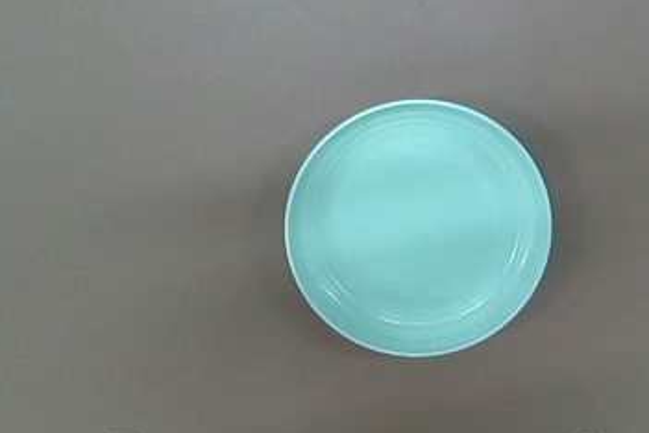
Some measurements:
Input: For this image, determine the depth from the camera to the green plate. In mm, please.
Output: about 551 millimetres
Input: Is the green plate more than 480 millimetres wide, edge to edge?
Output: nope
